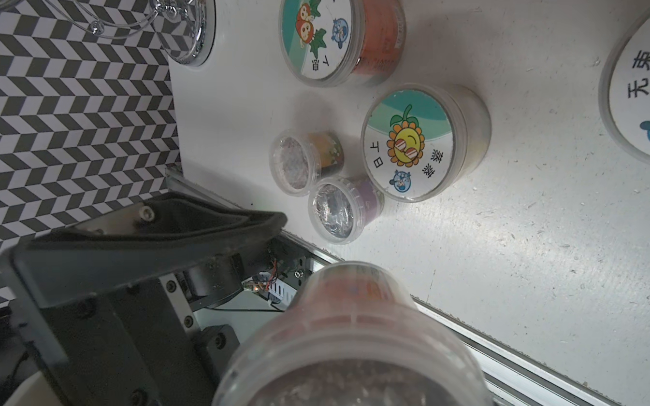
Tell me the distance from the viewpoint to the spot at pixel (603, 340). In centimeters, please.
26.1 cm from the camera.

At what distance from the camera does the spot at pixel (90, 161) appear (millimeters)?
The spot at pixel (90, 161) sits about 554 mm away.

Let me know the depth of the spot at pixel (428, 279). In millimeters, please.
Its depth is about 354 mm.

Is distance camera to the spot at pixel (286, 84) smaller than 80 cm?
Yes.

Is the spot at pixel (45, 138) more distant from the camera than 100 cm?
No.

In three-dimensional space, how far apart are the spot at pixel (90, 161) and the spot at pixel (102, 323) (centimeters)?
They're about 53.2 cm apart.

